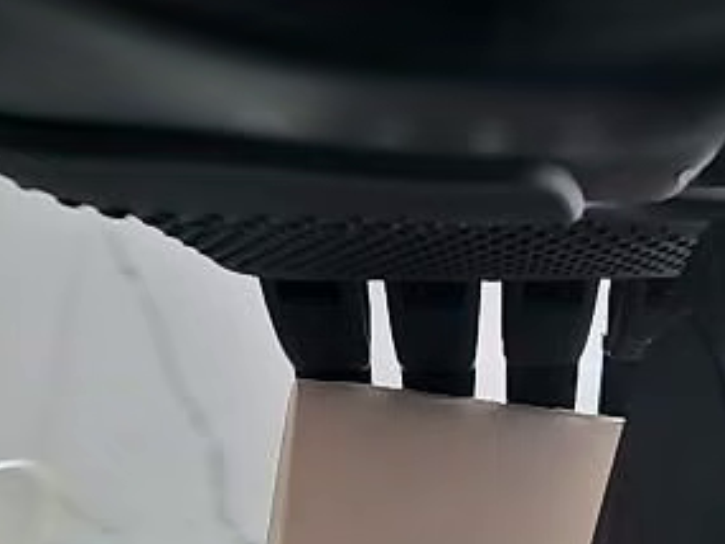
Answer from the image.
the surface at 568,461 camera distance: 134 millimeters
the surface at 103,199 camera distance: 78 millimeters
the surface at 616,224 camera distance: 80 millimeters
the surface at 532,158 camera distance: 59 millimeters
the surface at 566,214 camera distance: 66 millimeters
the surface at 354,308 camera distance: 138 millimeters
